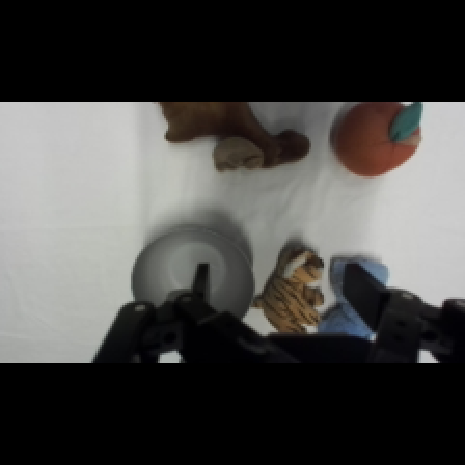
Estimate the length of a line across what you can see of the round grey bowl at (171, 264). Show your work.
Actual span ≈ 17.4 cm
Edges: (137, 261), (252, 278)
Span in the image = √((252 - 137)² + (278 - 261)²) = 116 px
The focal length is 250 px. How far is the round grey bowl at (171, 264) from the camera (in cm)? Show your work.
Distance = focal length × actual span / span in the image = 250 × 17.4 / 116 = 37.5 cm
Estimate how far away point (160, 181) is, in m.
0.37
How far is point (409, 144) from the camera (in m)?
0.29
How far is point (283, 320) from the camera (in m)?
0.37
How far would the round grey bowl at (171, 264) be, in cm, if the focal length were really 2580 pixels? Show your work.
Distance = focal length × actual span / span in the image = 2580 × 17.4 / 116 = 387.0 cm
